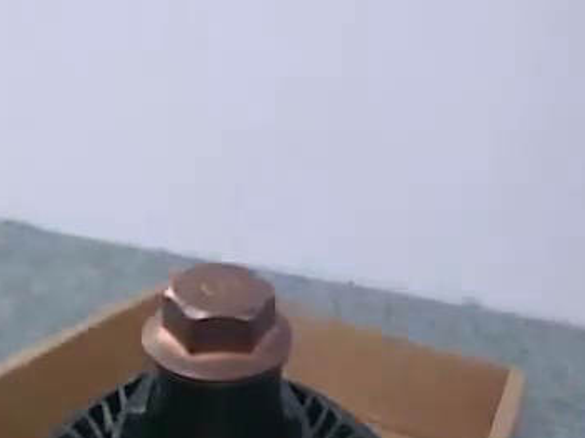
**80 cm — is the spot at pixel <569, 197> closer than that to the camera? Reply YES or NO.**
YES

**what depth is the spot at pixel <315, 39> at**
41.5 cm

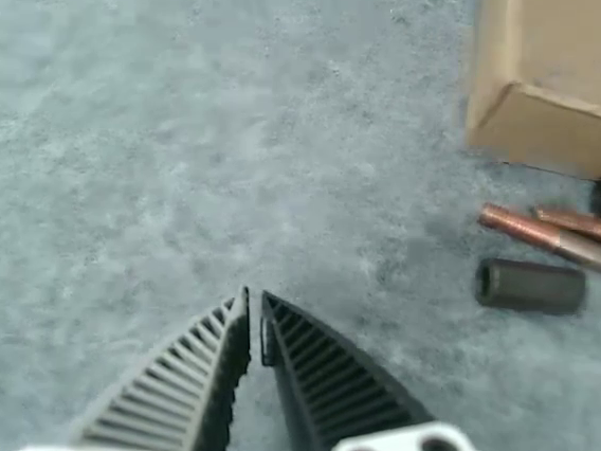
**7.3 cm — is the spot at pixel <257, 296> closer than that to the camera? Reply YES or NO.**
NO

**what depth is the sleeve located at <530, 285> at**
15.8 cm

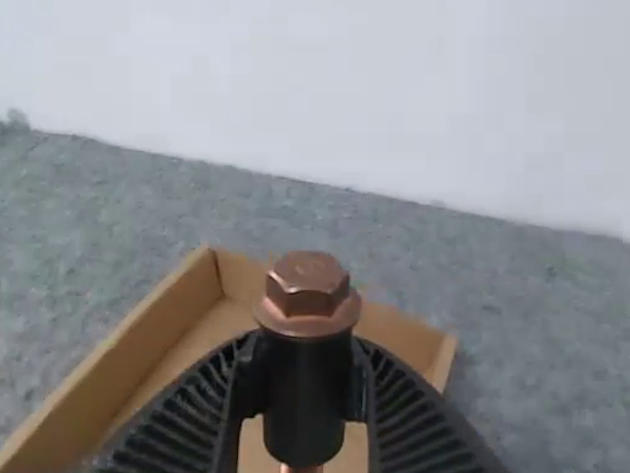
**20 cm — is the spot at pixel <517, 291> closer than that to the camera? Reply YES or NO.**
NO

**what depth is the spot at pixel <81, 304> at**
33.3 cm

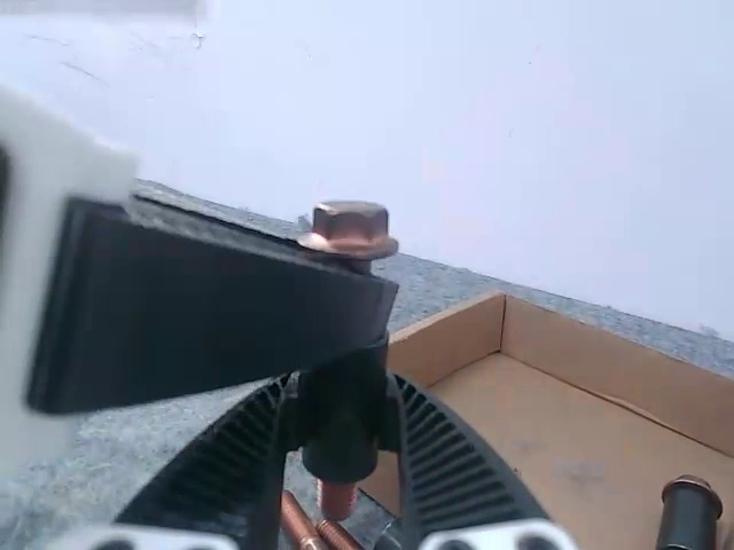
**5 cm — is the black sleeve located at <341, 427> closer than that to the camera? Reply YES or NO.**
NO

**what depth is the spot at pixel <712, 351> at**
35.2 cm

